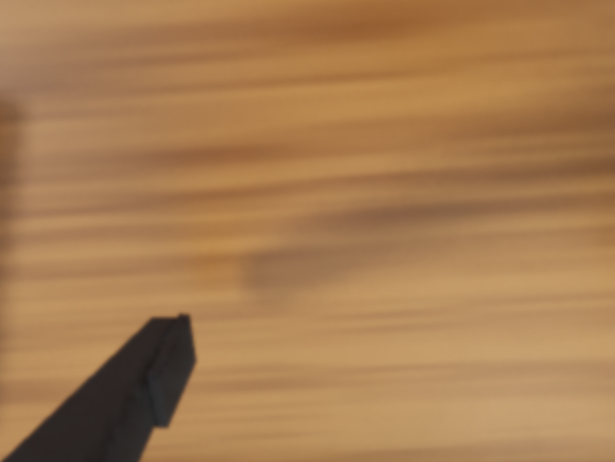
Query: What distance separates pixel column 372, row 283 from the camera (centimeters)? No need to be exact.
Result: About 13 cm
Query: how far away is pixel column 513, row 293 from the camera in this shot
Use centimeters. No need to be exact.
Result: About 13 cm
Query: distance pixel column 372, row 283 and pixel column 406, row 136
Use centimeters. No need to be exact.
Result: About 3 cm
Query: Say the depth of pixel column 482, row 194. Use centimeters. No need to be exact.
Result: About 12 cm
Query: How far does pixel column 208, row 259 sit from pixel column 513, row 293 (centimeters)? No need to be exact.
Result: About 5 cm
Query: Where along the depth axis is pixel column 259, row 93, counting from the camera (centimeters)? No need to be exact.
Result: About 12 cm
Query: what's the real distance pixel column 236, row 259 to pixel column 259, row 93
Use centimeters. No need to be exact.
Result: About 3 cm
